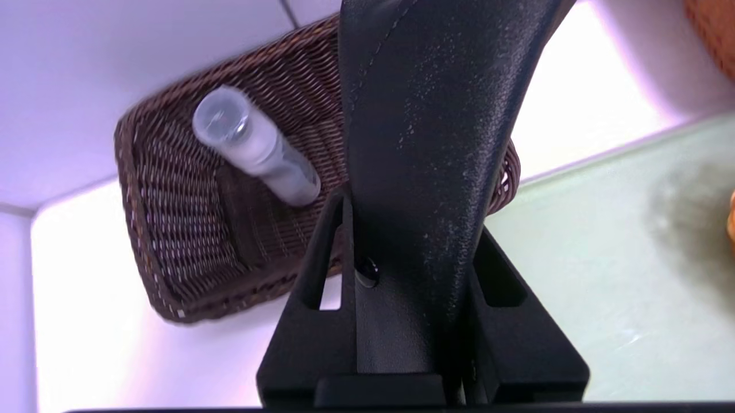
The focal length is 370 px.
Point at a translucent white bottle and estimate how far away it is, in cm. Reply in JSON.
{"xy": [236, 129], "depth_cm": 23.4}
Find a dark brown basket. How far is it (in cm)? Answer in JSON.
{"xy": [220, 238], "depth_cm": 37.2}
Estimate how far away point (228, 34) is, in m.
0.29
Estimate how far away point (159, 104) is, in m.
0.32
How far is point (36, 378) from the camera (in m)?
0.41
